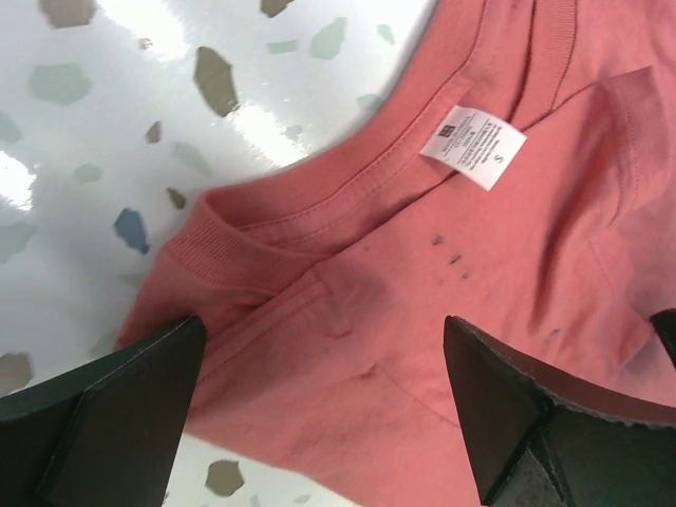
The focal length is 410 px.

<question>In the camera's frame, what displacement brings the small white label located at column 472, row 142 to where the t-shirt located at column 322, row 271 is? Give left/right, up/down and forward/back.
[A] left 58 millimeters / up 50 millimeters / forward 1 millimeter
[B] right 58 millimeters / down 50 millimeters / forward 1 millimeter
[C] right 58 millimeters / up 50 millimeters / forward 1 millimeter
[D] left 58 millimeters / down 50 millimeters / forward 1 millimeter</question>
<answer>[D]</answer>
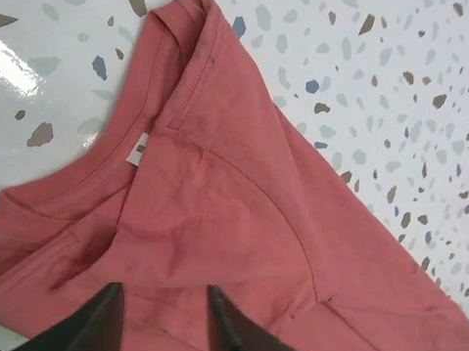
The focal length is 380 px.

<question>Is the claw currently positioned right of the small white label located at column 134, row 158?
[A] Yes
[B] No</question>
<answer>[A]</answer>
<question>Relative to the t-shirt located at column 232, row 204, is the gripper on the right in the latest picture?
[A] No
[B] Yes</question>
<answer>[A]</answer>
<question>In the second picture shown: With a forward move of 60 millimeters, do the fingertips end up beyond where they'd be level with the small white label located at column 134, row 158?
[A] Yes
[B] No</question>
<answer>[B]</answer>
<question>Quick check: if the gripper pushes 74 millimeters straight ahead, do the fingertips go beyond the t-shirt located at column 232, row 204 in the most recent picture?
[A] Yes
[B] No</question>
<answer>[B]</answer>
